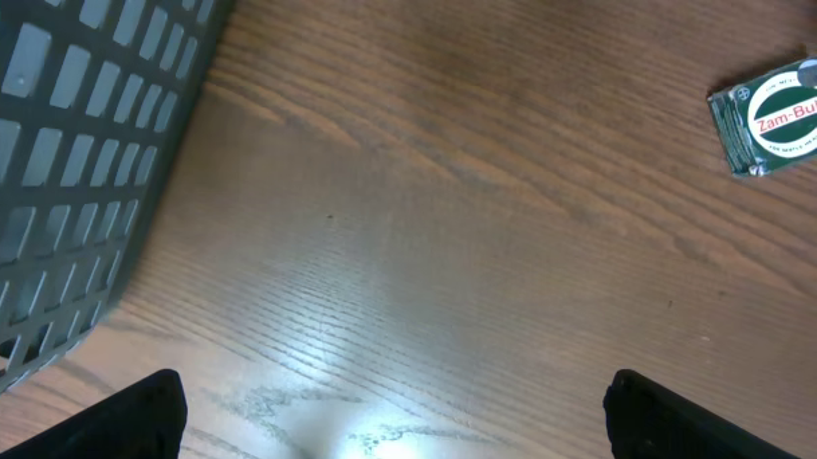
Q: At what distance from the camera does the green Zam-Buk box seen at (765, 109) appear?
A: 28.6 centimeters
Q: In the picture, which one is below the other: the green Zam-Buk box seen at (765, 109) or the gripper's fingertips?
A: the gripper's fingertips
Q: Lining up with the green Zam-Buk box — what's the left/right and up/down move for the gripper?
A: 24.8 centimeters to the right, then 2.6 centimeters up
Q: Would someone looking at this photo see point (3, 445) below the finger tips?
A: yes
